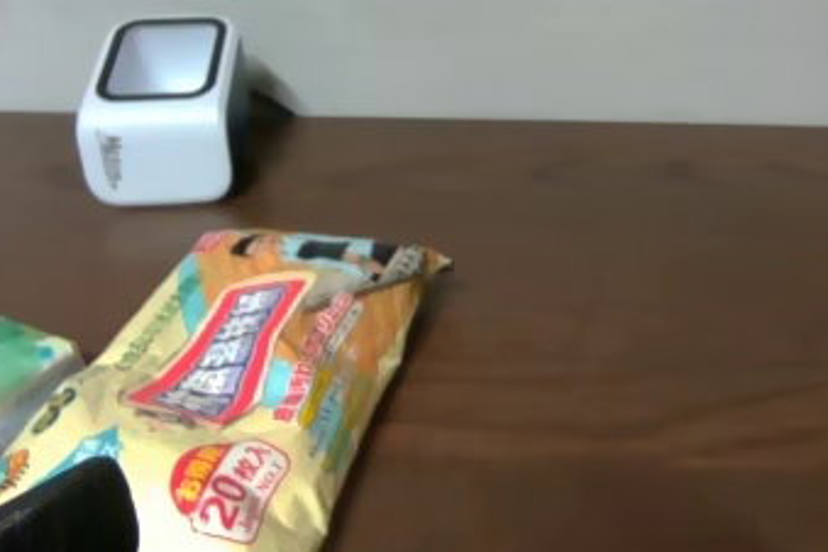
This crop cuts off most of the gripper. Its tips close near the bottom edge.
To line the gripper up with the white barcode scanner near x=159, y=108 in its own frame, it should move 216 mm left and 50 mm down.
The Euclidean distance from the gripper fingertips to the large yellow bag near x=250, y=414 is 214 mm.
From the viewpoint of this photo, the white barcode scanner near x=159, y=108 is 461 mm away.
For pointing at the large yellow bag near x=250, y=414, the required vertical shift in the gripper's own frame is down.
